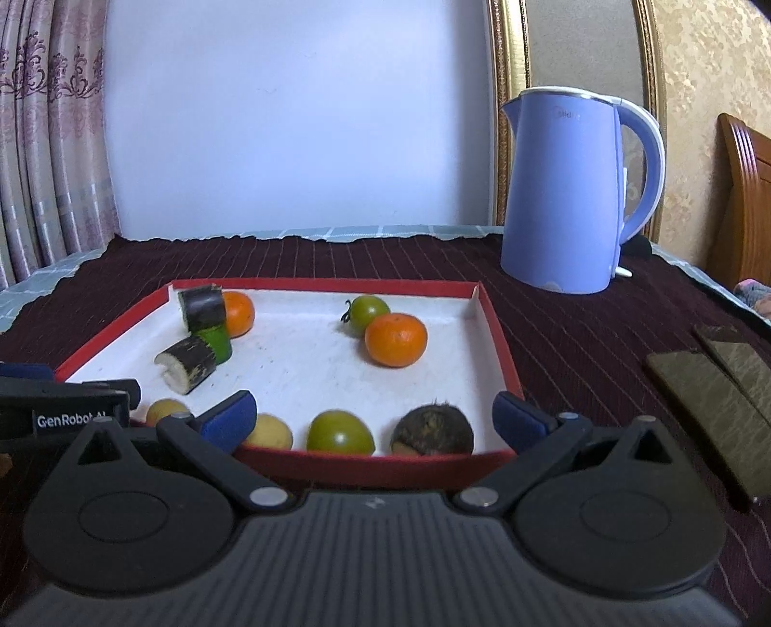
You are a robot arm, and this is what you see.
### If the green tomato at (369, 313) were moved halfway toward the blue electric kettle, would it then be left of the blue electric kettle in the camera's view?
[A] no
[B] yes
[B] yes

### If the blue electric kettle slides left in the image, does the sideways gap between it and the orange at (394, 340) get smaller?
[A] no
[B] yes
[B] yes

